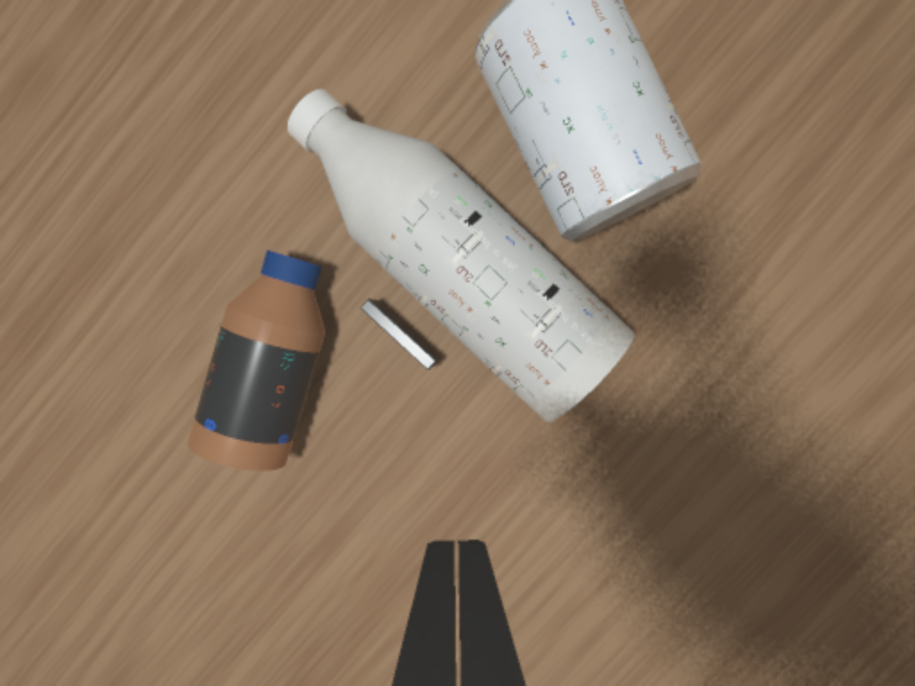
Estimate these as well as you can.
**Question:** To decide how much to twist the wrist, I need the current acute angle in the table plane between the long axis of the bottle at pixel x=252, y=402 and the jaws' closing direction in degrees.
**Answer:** 72

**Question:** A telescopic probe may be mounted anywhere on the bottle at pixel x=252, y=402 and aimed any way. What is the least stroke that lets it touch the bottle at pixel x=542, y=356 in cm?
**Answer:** 2.4

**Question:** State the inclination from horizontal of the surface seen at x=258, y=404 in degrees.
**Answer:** 26

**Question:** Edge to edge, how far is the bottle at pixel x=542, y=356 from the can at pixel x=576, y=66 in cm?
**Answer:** 1.0

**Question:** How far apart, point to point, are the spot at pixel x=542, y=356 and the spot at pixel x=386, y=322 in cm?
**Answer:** 8.9

